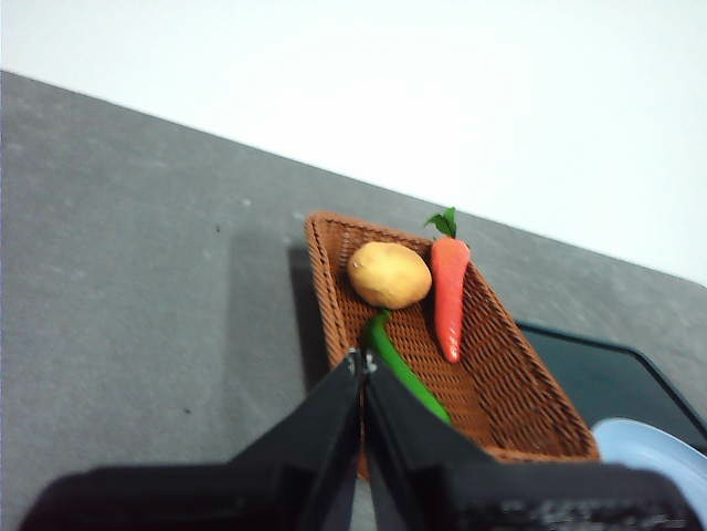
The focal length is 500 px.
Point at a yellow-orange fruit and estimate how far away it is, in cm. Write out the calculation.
Location: (390, 274)
Endpoints: (348, 275), (431, 275)
Apparent size = 431 − 348 = 83 px
Physical size ≈ 8.1 cm
Depth = focal length × physical size ÷ apparent size = 500 × 8.1 ÷ 83 = 48.8 cm
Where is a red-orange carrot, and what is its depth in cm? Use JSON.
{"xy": [449, 295], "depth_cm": 48.0}
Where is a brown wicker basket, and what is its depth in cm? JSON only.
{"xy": [519, 391], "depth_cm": 40.8}
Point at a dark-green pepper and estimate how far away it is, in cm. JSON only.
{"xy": [403, 366], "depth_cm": 37.9}
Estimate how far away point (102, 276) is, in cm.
39.1
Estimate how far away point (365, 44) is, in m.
0.71
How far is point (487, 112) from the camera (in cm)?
79.1
